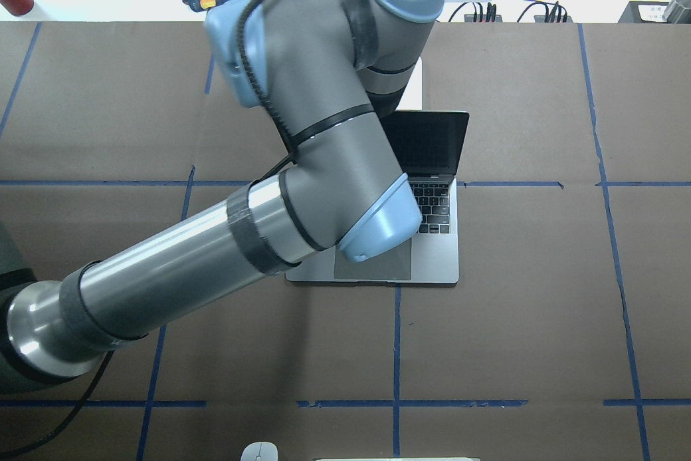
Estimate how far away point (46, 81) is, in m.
0.977
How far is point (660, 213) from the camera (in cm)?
87.9
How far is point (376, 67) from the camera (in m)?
0.430
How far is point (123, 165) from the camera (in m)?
0.902
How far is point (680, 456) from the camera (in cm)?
73.4
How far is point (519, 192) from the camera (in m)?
0.893
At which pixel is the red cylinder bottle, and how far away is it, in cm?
(18, 8), 115.6 cm
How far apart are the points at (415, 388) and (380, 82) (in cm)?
50.4
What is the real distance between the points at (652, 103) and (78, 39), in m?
1.245
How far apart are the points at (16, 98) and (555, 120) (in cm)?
110.4
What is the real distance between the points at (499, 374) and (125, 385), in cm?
61.4
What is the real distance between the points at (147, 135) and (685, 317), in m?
1.071
